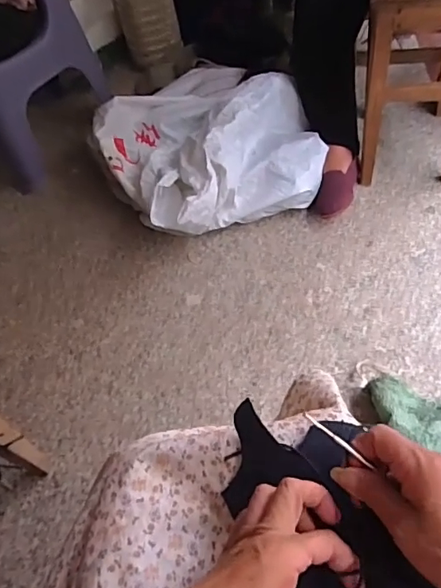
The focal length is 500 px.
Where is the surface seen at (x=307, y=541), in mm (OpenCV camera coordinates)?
(56, 160, 322)

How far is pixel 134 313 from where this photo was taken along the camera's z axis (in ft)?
3.485

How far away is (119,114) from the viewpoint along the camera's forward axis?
1.277 meters

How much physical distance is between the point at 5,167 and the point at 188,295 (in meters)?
0.640

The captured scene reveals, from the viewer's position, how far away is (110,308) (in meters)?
1.081

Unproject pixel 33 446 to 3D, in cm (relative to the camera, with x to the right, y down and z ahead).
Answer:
(-32.9, 26.9, 90.0)

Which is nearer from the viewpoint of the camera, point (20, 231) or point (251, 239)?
point (251, 239)

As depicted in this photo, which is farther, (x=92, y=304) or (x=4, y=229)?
(x=4, y=229)

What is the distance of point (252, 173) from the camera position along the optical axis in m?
1.080

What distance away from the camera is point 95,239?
121.7 cm

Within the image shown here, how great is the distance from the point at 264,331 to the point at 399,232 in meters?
0.383

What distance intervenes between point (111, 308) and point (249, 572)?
2.714 feet

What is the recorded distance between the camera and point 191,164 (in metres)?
1.059

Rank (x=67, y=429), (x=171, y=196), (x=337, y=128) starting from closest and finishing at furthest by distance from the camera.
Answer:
1. (x=67, y=429)
2. (x=171, y=196)
3. (x=337, y=128)

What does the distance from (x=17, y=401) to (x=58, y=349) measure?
0.411ft

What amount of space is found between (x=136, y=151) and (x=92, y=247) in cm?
25.5

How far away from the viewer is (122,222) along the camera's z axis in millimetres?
1243

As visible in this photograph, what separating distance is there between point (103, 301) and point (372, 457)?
2.732ft

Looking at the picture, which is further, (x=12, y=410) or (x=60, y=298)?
(x=60, y=298)

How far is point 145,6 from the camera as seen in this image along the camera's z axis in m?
1.556

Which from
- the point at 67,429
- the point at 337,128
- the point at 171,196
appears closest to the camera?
the point at 67,429

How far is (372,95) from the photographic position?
101.5cm

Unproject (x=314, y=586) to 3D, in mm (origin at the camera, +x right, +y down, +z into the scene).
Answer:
(64, 197, 336)
